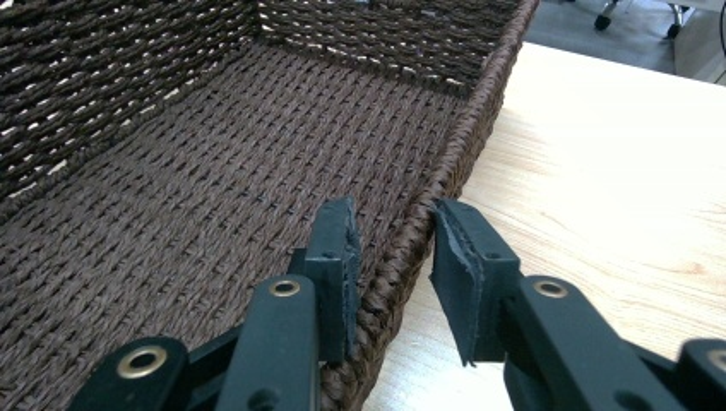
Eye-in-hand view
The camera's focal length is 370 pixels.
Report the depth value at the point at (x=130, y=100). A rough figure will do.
11in
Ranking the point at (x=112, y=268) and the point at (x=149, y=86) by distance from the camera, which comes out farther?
the point at (x=149, y=86)
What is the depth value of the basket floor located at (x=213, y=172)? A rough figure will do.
10in
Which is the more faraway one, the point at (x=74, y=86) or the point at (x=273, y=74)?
the point at (x=273, y=74)
